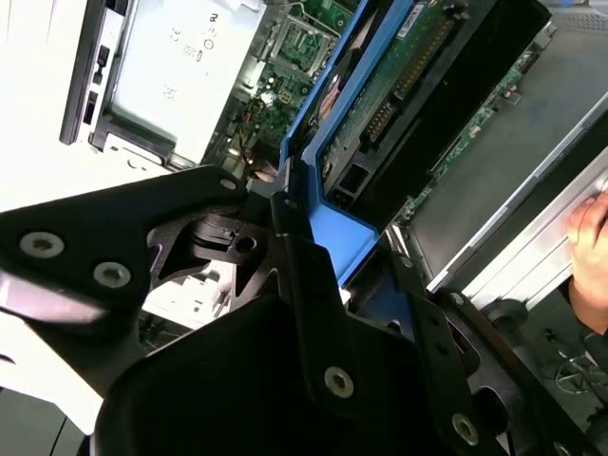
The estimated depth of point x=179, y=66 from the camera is 10.5 inches.
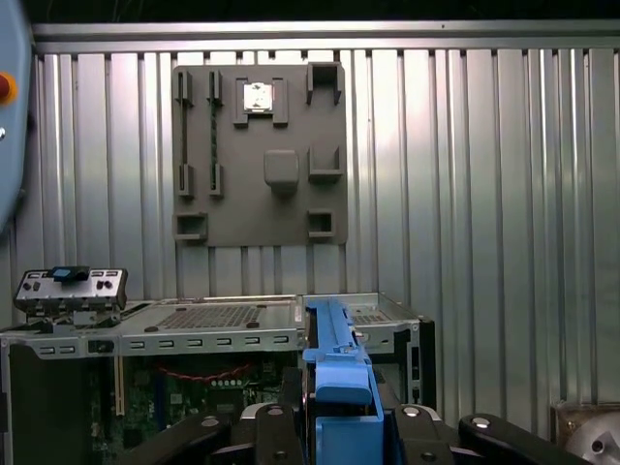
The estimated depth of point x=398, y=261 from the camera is 18.5 inches.
